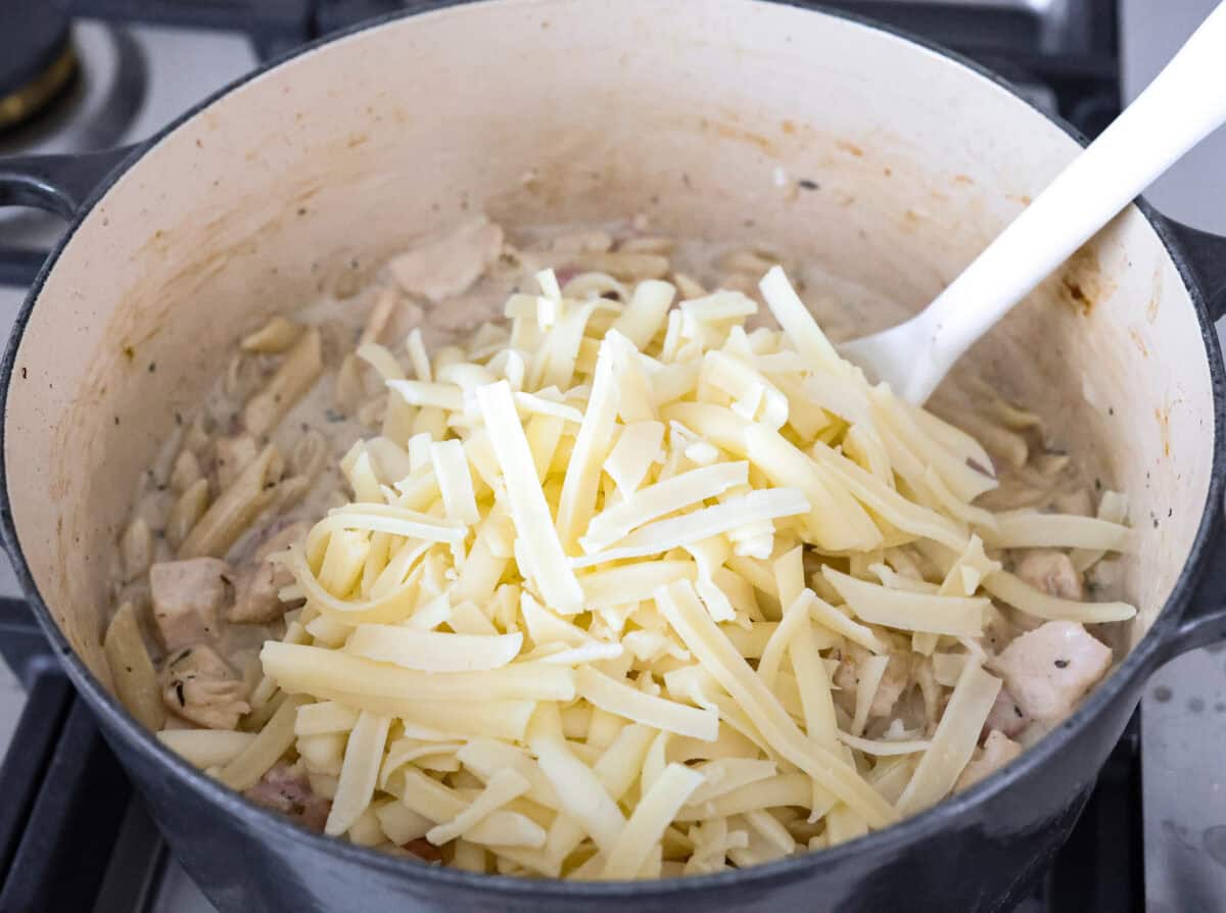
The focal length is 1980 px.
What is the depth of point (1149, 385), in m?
0.433
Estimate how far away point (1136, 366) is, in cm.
44.0
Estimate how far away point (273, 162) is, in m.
0.476
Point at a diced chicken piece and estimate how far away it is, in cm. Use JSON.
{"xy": [1052, 668], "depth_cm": 41.9}
